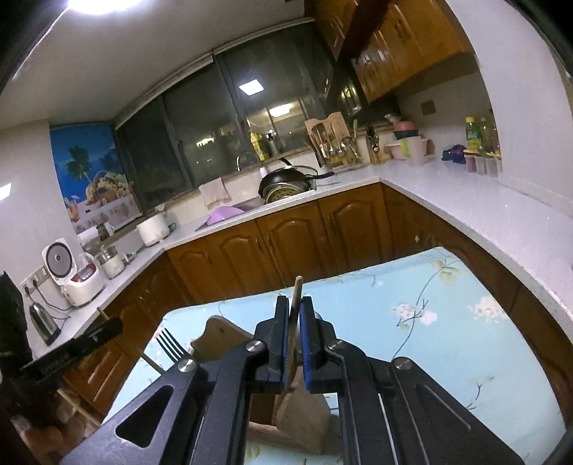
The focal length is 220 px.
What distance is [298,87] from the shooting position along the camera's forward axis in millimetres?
1465

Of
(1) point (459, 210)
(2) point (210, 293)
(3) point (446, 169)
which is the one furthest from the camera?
(2) point (210, 293)

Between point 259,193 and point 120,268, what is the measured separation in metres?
1.060

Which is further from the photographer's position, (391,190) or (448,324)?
(391,190)

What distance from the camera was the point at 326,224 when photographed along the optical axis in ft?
3.909

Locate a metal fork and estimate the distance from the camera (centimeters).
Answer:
(169,345), 20.4 centimeters

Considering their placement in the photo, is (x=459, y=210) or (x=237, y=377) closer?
(x=237, y=377)

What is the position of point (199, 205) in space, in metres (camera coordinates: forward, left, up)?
(1.757, 0.781, 0.342)

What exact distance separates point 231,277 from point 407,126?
5.079ft

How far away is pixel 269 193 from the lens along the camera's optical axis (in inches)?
49.35

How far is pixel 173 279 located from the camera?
1352 mm

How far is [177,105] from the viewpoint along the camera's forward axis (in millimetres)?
1549

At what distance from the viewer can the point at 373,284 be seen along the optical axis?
0.416 m

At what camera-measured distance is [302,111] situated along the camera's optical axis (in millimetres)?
1548

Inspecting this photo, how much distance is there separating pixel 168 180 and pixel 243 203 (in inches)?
35.61

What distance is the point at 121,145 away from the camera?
5.366 ft

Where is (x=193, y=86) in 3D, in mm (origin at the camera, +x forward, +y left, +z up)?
(1471, 885, 1447)

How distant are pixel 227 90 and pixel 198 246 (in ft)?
4.431
